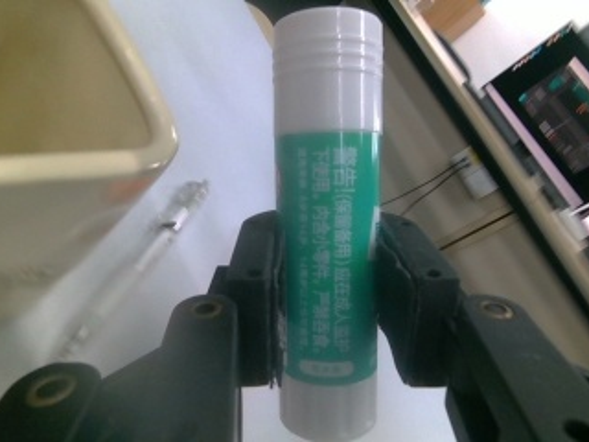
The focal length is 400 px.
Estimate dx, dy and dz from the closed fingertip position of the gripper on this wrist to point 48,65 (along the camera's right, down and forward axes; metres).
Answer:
(-0.090, -0.060, 0.019)

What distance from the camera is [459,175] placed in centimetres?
137.4

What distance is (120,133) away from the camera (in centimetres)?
12.2

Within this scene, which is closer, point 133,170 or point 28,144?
point 133,170

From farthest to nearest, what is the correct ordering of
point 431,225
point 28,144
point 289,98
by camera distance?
point 431,225
point 28,144
point 289,98

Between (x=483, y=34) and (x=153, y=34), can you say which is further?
(x=483, y=34)

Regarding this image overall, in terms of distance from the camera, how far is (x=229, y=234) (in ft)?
0.900

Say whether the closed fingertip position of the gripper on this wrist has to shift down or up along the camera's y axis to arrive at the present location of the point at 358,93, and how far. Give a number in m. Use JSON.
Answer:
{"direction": "up", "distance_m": 0.037}

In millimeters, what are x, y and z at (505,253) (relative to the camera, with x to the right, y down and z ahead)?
(718, 110, 1361)

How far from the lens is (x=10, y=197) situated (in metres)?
0.080

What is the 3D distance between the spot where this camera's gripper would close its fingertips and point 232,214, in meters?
0.185

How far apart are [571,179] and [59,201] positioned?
1856 mm

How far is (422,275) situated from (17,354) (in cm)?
16.1

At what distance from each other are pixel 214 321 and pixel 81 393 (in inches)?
0.82

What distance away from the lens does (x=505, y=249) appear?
136.0 centimetres

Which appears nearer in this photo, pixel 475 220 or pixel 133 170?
pixel 133 170

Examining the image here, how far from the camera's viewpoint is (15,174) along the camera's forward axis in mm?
77

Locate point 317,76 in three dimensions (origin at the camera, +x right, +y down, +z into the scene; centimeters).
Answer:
(0.5, -3.2, 8.8)

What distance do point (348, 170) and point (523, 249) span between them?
4.775ft

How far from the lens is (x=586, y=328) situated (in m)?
1.238

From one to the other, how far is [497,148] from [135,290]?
1.256 m

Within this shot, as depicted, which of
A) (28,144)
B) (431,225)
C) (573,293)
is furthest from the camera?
(431,225)

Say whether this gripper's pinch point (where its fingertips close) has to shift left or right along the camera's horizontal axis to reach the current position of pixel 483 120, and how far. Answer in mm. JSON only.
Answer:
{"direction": "right", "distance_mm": 578}

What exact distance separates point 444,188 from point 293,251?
4.685 ft

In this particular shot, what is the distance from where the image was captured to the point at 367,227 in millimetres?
92

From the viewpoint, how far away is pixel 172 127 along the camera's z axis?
4.62 inches

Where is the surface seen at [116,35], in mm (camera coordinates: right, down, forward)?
(-55, -57, 122)
